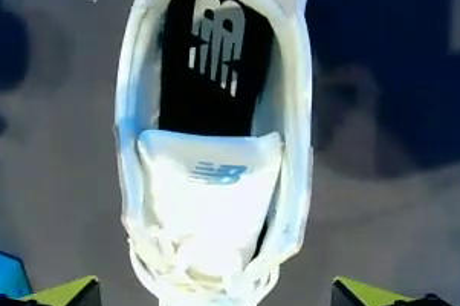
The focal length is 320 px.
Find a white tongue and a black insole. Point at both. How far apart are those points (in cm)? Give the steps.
White tongue: at (211, 184), depth ~ 13.9 cm
Black insole: at (217, 39), depth ~ 16.5 cm
Gap in the image plane ~ 7.5 cm
Depth gap = 16.5 - 13.9 = 2.6 cm
Total distance = sqrt(gap in the image plane**2 + depth gap**2) = sqrt(7.5**2 + 2.6**2) = 7.9 cm
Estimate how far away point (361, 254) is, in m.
0.267
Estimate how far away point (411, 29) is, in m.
0.184
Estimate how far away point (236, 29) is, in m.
0.162
